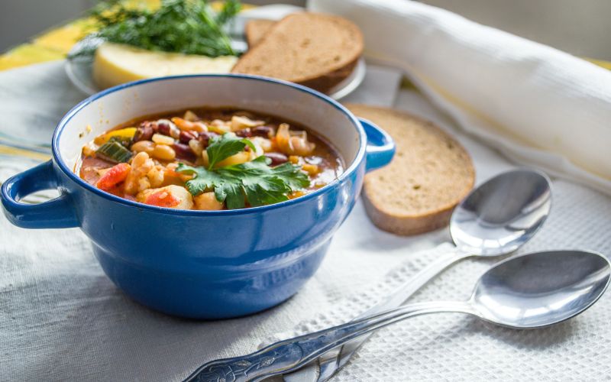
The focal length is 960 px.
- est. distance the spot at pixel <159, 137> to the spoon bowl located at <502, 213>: 173 millimetres
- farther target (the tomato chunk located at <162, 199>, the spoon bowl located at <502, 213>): the spoon bowl
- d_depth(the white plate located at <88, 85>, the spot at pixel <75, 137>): 152 millimetres
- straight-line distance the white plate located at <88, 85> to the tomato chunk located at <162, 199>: 216 millimetres
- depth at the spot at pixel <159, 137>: 425 millimetres
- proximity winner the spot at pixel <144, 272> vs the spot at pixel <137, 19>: the spot at pixel <144, 272>
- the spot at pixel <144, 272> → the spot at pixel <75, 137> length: 74 millimetres
